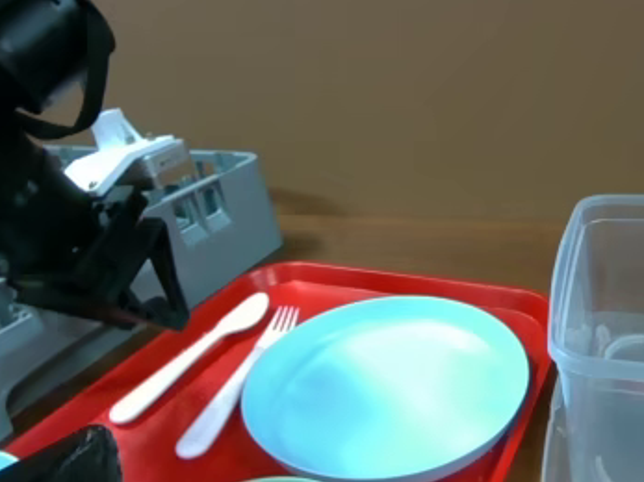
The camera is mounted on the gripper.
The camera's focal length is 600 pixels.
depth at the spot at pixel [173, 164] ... 416mm
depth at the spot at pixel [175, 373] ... 455mm
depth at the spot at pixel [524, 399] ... 344mm
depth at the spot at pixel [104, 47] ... 344mm
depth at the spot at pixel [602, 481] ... 272mm
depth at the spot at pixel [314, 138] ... 677mm
